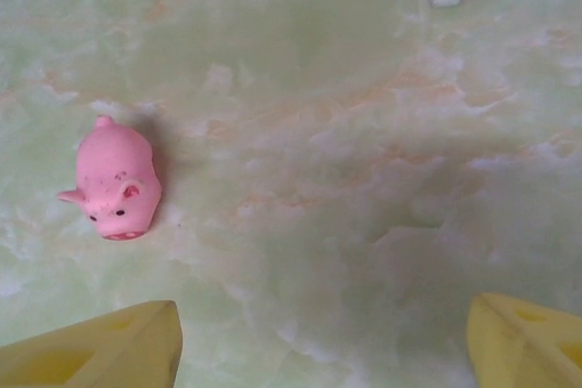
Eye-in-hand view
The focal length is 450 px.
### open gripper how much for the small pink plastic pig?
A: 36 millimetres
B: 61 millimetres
A: 36 millimetres

